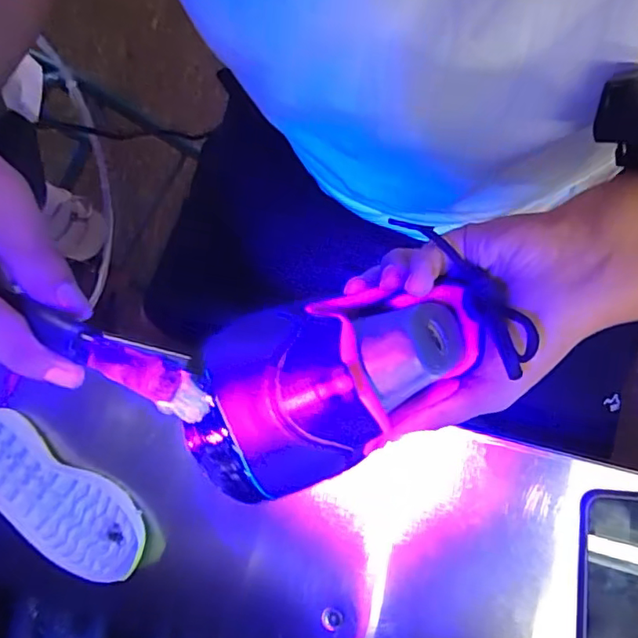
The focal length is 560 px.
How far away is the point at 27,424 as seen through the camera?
542 mm

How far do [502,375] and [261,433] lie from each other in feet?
0.424

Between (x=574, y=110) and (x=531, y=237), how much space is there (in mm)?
92

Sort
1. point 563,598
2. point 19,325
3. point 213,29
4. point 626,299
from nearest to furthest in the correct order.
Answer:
1. point 19,325
2. point 626,299
3. point 213,29
4. point 563,598

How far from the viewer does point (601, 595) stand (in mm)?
404

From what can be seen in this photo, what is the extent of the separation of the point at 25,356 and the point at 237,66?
10.46 inches

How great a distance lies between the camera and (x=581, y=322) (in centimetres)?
25.4

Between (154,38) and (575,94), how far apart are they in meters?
1.437

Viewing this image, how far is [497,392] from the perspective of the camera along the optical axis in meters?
0.271

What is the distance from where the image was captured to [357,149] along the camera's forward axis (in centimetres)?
41.3

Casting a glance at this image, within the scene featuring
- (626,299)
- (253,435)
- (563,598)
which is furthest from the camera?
(563,598)

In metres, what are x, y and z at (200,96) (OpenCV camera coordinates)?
(-0.279, -0.541, 1.424)

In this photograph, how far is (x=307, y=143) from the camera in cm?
45.9

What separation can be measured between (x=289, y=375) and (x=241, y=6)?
233 mm

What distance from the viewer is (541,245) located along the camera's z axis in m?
0.260

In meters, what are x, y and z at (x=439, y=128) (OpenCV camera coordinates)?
(0.080, -0.122, 0.359)

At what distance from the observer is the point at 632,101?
0.796 feet

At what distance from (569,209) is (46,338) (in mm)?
238

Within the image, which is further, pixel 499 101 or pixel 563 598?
pixel 563 598

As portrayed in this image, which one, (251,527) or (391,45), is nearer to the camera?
(391,45)

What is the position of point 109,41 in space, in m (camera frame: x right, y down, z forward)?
(-0.505, -0.683, 1.464)

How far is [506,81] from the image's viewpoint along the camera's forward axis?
0.299 meters
